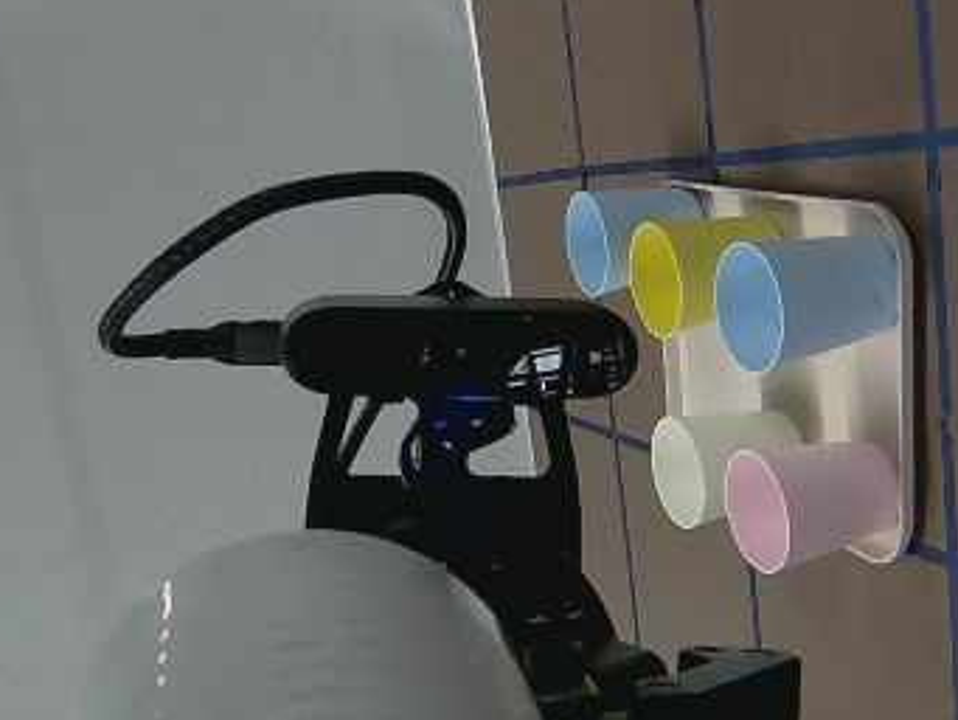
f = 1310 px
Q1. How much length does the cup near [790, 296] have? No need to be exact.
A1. 10 centimetres.

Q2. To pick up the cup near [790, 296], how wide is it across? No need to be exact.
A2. 7 centimetres.

